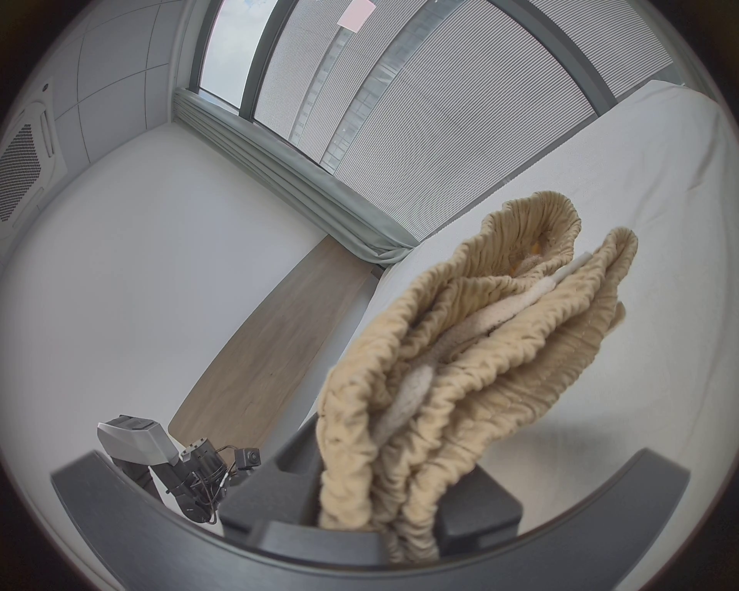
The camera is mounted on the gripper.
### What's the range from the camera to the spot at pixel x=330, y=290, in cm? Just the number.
116.2

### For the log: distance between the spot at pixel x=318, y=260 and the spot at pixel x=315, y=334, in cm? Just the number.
46.2

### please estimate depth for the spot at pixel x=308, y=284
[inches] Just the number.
43.9

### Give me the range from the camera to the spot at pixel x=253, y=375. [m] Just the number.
0.798

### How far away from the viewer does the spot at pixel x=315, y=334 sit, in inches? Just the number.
40.1

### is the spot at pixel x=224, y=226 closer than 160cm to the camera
yes

